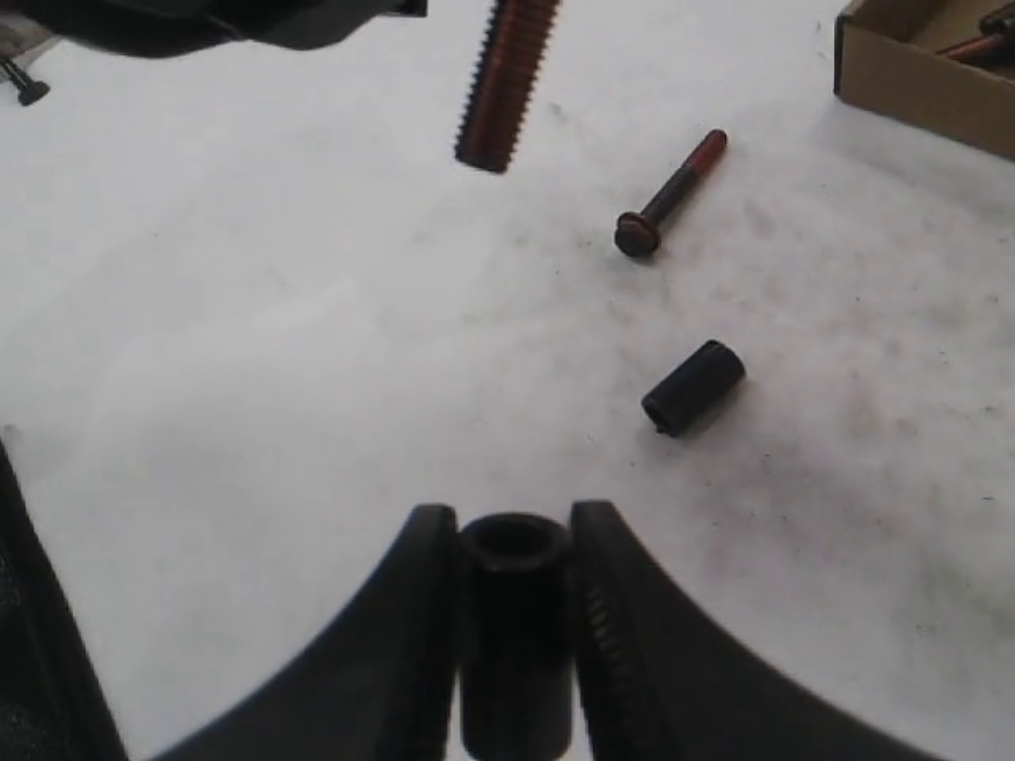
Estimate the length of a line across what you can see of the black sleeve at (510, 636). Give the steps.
Physical span ≈ 1.4 cm
Edge pixels: (467, 636), (570, 636)
Apparent span = 570 - 467 = 103 px
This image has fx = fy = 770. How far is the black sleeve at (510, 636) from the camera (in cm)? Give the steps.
Distance from the camera = focal length × physical span / apparent span = 770 × 1.4 / 103 = 10.5 cm
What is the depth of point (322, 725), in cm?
6.5
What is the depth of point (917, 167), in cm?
31.6
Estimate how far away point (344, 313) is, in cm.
35.8
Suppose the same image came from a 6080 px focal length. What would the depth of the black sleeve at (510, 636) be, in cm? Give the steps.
Distance from the camera = focal length × physical span / apparent span = 6080 × 1.4 / 103 = 82.6 cm
